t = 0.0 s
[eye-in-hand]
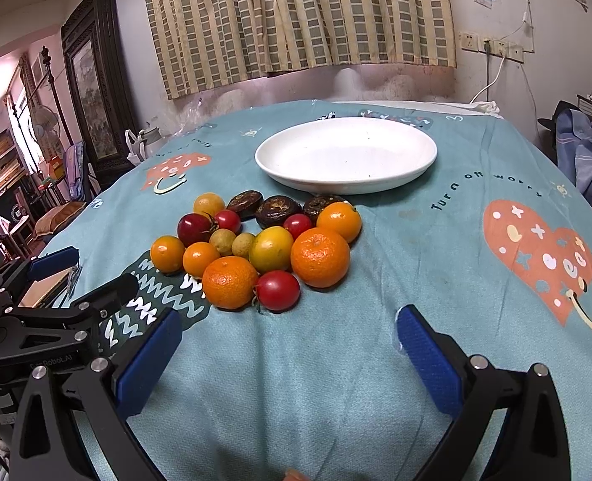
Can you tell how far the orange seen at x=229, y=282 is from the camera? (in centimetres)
18.1 centimetres
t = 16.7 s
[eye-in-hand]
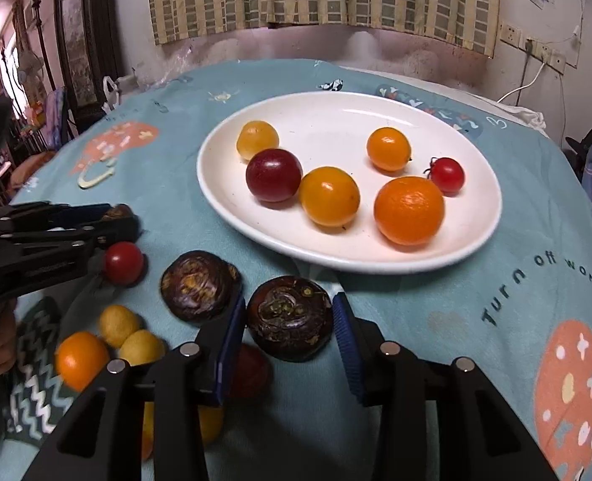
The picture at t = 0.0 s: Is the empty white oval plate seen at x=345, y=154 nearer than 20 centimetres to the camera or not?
No
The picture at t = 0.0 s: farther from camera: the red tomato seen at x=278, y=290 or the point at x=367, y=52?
The point at x=367, y=52
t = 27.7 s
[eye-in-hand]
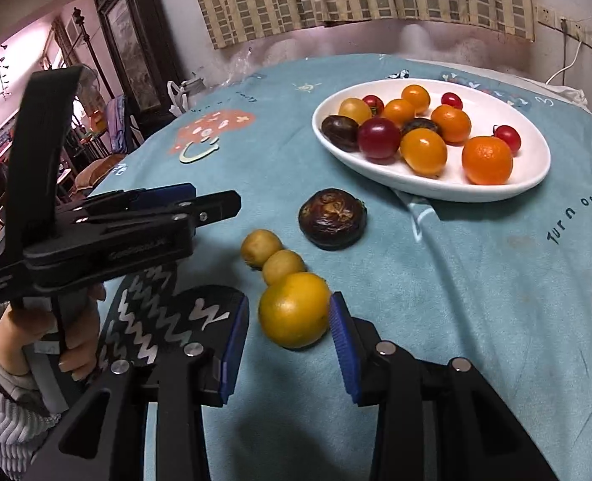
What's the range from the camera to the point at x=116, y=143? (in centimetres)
152.8 centimetres
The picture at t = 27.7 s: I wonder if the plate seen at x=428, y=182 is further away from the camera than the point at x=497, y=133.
No
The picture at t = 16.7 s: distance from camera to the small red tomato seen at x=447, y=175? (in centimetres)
18.0 centimetres
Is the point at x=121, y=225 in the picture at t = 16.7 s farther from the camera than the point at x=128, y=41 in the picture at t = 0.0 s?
No
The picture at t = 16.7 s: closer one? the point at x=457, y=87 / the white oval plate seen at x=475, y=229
The white oval plate seen at x=475, y=229
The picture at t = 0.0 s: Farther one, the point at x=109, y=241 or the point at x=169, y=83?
The point at x=169, y=83
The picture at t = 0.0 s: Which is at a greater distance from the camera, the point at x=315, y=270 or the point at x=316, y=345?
The point at x=315, y=270
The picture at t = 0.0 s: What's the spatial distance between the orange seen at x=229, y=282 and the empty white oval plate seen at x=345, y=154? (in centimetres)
28.1 centimetres
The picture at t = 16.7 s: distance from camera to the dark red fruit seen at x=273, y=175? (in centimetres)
16.5 centimetres
